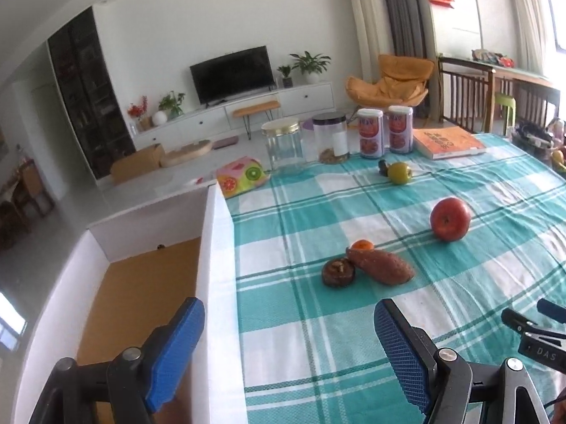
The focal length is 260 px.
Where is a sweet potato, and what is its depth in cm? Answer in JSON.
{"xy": [385, 267], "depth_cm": 31.0}
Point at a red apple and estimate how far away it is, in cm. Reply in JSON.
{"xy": [450, 216], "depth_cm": 32.5}
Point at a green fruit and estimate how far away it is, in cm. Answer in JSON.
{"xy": [399, 170], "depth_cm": 48.0}
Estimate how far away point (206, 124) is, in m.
2.579
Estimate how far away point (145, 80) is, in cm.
226.8
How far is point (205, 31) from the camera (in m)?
2.086
